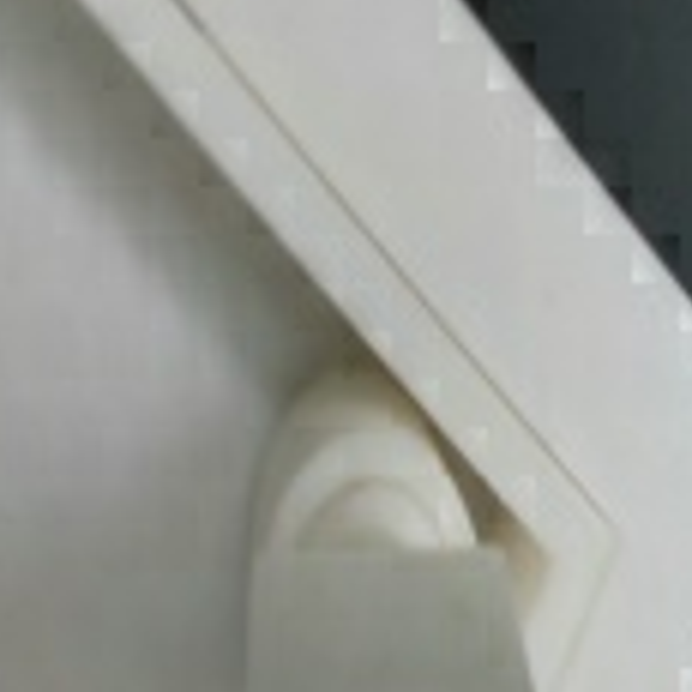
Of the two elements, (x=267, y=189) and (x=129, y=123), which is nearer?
(x=267, y=189)

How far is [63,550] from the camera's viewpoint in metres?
0.153

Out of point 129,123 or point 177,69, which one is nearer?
point 177,69

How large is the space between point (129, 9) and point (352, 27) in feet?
0.091

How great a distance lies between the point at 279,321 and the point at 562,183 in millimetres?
48

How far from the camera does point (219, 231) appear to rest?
0.494 ft

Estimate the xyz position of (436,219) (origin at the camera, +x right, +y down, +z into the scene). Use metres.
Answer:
(0.012, -0.009, 0.127)

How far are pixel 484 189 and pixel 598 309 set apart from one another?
19 millimetres

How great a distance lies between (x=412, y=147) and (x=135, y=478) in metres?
0.057

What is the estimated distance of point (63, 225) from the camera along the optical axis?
0.148 m

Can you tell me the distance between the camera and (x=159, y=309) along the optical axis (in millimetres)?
151

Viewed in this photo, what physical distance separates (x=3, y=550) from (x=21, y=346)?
0.063 ft

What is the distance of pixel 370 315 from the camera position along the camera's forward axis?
0.418 feet

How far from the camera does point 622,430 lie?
133 mm

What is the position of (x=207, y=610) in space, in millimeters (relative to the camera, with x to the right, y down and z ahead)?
(-23, 25, 156)

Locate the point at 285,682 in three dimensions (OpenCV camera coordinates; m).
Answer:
(-0.006, 0.019, 0.092)

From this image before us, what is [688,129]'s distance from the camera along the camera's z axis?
0.159m

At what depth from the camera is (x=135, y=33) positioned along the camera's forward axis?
0.120 m

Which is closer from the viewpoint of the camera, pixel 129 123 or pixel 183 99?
pixel 183 99

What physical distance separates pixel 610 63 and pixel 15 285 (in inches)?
3.80

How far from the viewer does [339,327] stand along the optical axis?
154 mm
